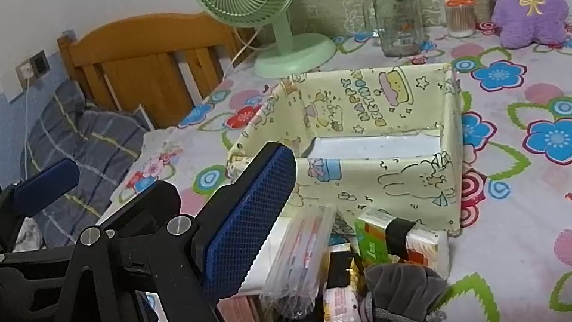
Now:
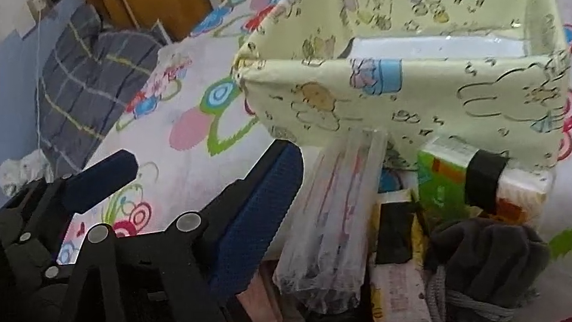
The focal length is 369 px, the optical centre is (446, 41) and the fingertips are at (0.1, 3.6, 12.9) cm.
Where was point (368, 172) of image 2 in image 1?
[321, 232]
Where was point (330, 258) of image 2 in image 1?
[296, 281]
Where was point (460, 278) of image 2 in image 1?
[382, 299]
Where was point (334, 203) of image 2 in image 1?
[299, 251]
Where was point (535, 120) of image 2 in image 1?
[434, 197]
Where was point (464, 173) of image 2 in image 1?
[384, 232]
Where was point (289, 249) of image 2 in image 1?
[269, 279]
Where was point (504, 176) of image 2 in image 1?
[410, 233]
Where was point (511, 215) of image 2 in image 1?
[418, 260]
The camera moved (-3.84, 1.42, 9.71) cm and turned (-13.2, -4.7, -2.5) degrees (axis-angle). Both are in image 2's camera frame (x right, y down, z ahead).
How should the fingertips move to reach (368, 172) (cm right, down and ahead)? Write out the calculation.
Match in image 1: (321, 232)
Lens distortion: too large to triangulate
Depth by eye ≈ 17.0 cm
Right of the camera ≈ -3.8 cm
Down from the camera ≈ 6.4 cm
From the fingertips = (right, down, depth) − fingertips = (-3.8, 6.4, 17.0) − (0.1, 3.6, 12.9) = (-3.9, 2.8, 4.1) cm
Between the fingers? no
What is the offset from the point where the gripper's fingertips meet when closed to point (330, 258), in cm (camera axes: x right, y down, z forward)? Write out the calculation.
Match in image 1: (296, 281)
Lens distortion: too large to triangulate
Depth by eye ≈ 12.7 cm
Right of the camera ≈ -4.8 cm
Down from the camera ≈ 9.0 cm
From the fingertips = (right, down, depth) − fingertips = (-4.8, 9.0, 12.7) − (0.1, 3.6, 12.9) = (-4.9, 5.4, -0.2) cm
Between the fingers? no
